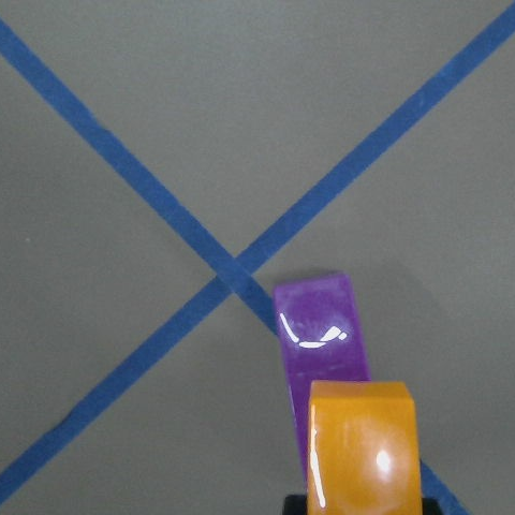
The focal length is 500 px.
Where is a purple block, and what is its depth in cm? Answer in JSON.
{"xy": [318, 324], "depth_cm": 19.3}
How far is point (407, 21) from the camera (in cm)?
21.2
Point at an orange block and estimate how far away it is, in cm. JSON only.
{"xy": [364, 456], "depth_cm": 13.8}
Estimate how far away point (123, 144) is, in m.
0.207
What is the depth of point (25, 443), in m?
0.210
